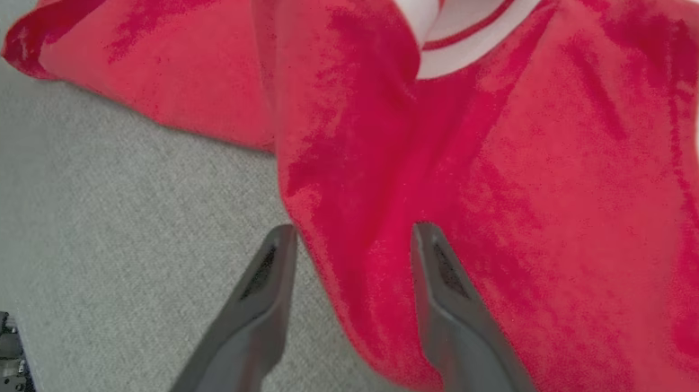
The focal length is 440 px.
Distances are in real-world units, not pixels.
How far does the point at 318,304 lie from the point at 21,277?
10.9cm

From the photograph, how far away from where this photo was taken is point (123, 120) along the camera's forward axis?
17.6 centimetres

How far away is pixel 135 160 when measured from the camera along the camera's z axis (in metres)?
0.166

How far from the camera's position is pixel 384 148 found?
0.131 meters

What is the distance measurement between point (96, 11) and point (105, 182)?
3.56 inches

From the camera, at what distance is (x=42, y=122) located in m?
0.186

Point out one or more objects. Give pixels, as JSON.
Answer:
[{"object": "red cloth", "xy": [535, 153]}]

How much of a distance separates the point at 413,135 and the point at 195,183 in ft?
0.254

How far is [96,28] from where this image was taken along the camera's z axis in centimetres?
18.9

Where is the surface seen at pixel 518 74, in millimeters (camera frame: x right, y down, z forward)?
(55, -39, 142)

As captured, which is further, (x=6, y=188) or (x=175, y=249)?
(x=6, y=188)

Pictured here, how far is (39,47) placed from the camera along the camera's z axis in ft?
0.645

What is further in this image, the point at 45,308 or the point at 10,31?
the point at 10,31

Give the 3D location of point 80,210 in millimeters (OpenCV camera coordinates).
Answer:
(-99, 5, 160)

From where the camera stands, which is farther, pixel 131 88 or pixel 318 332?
pixel 131 88

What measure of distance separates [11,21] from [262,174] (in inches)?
8.02

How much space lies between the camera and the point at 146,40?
183 millimetres

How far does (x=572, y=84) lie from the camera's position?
134mm
